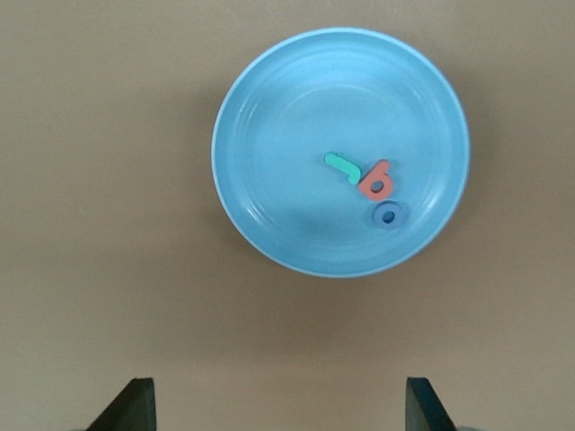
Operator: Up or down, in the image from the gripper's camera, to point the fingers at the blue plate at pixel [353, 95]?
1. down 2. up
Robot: 2
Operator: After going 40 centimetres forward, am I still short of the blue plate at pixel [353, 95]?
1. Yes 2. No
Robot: 2
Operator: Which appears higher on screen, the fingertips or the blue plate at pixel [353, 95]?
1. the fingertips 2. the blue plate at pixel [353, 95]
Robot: 2
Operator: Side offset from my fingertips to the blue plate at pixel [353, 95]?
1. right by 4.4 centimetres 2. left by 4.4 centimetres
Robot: 1
